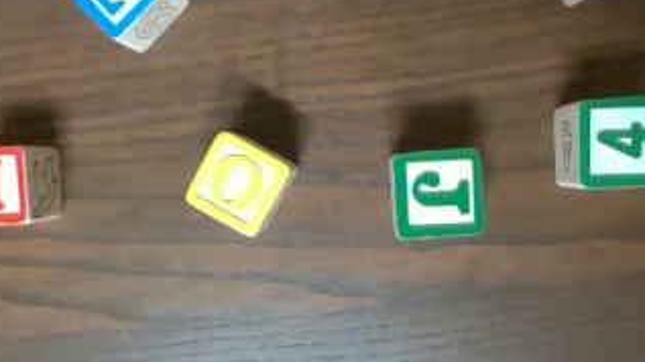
1. the move from the green-faced cube seen at <615, 145> to the yellow-faced cube seen at <245, 175> in camera left/right, up/down, forward/back?
0.125m to the left / 0.009m down / 0.017m forward.
2. With an aperture of 0.013m, is the gripper wide enough for the yellow-faced cube seen at <245, 175>? Yes or no?
No.
